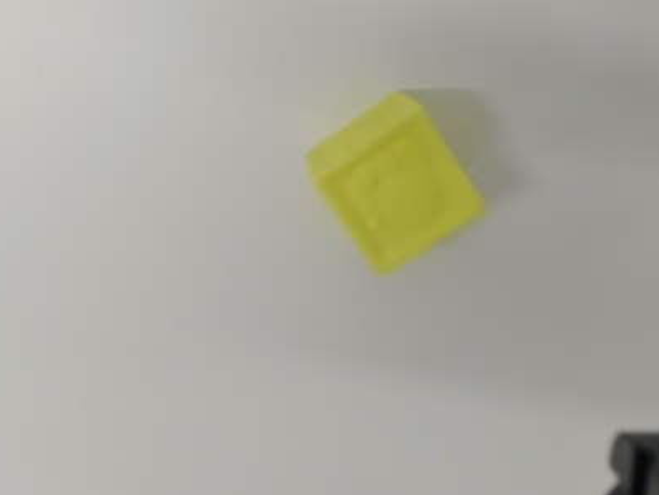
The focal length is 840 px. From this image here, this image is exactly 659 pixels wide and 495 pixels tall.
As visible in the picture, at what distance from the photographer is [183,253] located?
407 mm

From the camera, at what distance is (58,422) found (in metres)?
0.427

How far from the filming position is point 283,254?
40.9cm

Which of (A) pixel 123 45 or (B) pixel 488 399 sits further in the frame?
(B) pixel 488 399

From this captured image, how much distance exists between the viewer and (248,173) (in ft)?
1.304

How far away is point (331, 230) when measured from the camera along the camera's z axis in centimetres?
40.6

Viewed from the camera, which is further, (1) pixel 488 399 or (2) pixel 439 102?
(1) pixel 488 399

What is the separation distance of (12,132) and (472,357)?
9.78 inches

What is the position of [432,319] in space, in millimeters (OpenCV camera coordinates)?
(51, 36, 421)

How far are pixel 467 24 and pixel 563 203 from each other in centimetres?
9.7

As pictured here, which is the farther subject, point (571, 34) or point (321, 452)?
point (321, 452)

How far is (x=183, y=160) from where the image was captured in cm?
39.4

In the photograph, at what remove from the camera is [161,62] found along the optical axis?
380mm

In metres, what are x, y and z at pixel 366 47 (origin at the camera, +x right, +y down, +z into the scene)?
(0.017, -0.091, 0.383)

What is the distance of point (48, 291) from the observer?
1.338ft

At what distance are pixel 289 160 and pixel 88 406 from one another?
16.3 cm

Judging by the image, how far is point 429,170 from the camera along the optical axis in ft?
1.152

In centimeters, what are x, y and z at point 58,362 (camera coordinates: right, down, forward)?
(-13.6, 5.8, 41.8)

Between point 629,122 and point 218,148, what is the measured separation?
0.192 meters

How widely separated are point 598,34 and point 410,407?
0.201 m

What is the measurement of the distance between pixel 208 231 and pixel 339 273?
0.221ft
